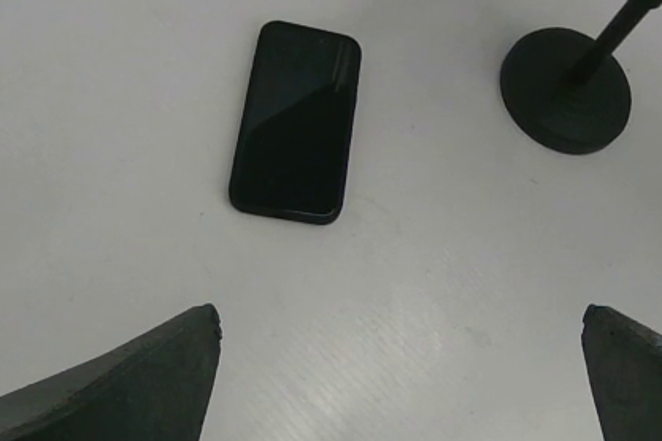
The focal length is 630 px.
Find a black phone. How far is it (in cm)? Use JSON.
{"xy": [292, 157], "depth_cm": 41.8}
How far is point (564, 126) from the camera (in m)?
0.479
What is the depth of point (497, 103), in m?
0.488
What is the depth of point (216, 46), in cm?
44.1
